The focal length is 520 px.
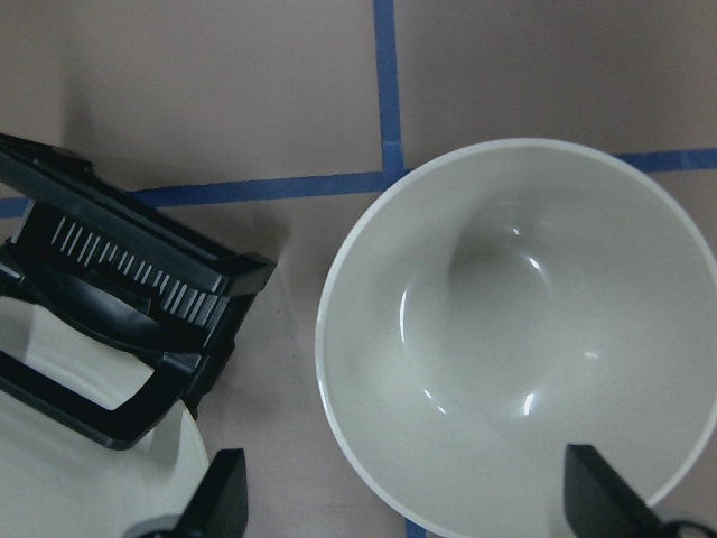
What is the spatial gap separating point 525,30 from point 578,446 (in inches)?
7.56

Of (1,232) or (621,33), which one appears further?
(1,232)

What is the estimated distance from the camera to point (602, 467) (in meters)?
0.122

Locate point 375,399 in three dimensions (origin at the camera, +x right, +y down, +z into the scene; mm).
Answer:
(4, 62, 245)

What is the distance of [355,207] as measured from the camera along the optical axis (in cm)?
25.6

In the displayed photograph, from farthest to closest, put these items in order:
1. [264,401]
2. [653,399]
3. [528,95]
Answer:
1. [264,401]
2. [528,95]
3. [653,399]

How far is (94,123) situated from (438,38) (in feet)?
0.556

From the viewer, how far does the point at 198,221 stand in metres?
0.258

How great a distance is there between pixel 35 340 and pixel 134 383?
0.163ft

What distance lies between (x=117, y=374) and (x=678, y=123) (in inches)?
11.29

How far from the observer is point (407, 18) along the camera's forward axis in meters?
0.243

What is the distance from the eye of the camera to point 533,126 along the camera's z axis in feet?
0.814

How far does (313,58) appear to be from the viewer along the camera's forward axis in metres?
0.247

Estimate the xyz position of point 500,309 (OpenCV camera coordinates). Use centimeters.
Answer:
(6.6, 2.1, 26.0)

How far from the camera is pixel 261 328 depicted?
0.265m

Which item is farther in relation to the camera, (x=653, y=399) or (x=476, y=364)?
(x=476, y=364)

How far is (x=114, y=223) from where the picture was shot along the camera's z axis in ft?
0.595

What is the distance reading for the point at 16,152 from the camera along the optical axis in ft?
0.607

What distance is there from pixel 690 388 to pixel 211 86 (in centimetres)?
25.0

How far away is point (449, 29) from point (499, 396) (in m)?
0.179

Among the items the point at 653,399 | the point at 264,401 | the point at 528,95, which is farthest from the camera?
the point at 264,401

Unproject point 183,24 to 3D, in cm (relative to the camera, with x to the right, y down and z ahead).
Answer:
(-8.7, -11.4, 24.6)
